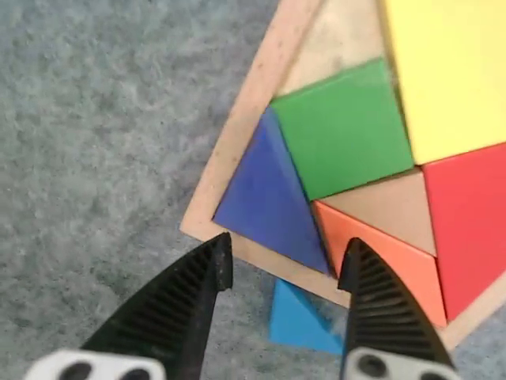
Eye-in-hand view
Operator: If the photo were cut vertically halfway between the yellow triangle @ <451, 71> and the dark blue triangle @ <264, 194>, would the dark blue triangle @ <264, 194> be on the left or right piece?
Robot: left
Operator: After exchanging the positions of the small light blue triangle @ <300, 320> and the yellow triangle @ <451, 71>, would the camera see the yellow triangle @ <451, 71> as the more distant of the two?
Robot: yes
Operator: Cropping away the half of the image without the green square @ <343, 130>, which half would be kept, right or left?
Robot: right
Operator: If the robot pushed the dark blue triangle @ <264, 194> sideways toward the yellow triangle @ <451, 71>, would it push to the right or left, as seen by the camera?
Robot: right
